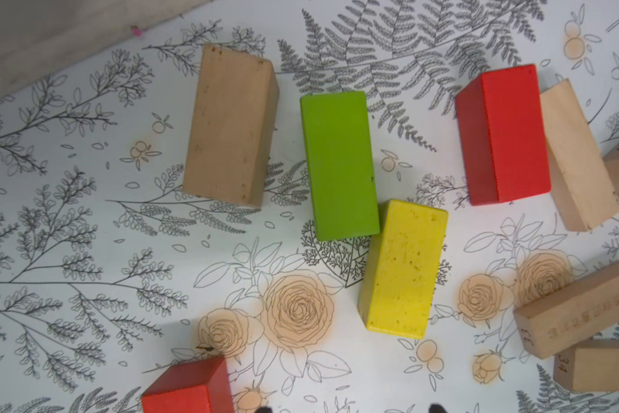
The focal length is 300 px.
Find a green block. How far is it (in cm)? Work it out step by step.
Location: (332, 114)
Edge pixels: (308, 169), (372, 162)
Span in the image = sqrt((372 - 308)^2 + (169 - 162)^2) = 64 px
True span: about 2.9 cm
Distance = focal length * true span / span in the image = 300 * 2.9 / 64 = 13.6 cm
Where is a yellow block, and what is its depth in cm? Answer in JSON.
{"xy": [396, 295], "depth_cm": 14.4}
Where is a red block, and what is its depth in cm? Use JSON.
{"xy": [504, 148], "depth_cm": 14.7}
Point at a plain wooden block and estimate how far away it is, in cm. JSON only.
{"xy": [609, 295], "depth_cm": 17.2}
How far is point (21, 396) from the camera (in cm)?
15.7
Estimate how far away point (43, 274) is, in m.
0.154
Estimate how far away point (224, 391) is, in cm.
15.8
